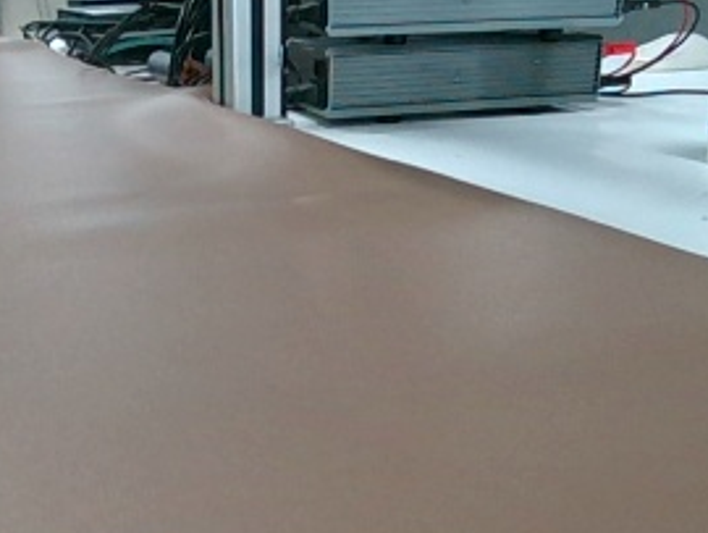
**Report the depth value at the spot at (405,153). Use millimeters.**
Approx. 747 millimeters.

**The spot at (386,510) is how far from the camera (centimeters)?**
Approx. 24.6 centimeters.

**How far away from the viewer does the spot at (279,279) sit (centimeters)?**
Approx. 41.9 centimeters.

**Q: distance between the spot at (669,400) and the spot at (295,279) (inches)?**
Approx. 6.3 inches.

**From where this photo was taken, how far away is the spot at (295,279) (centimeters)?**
Approx. 42.0 centimeters.

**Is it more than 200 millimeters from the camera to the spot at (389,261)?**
Yes.

